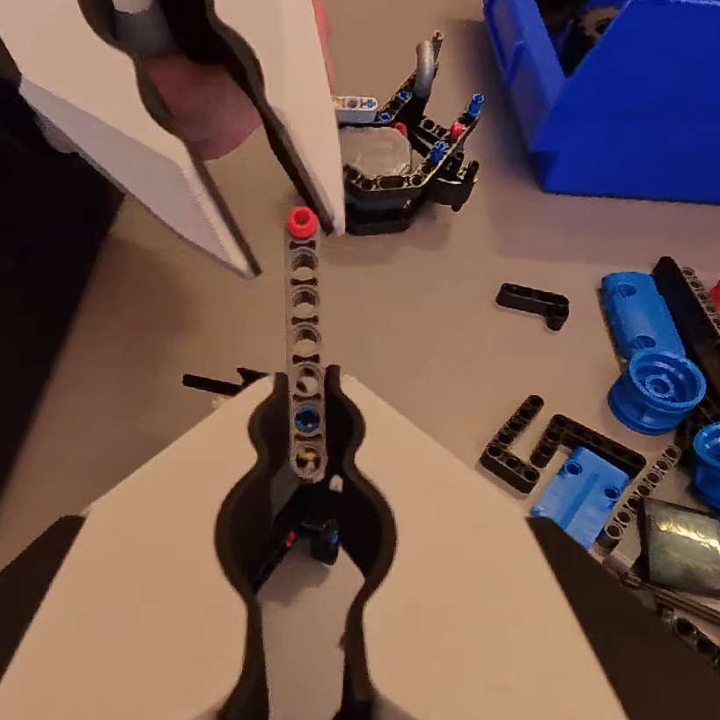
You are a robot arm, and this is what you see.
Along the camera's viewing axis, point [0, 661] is 6.7 cm out.
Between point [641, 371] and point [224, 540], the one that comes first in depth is point [224, 540].
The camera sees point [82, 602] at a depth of 7.6 cm.
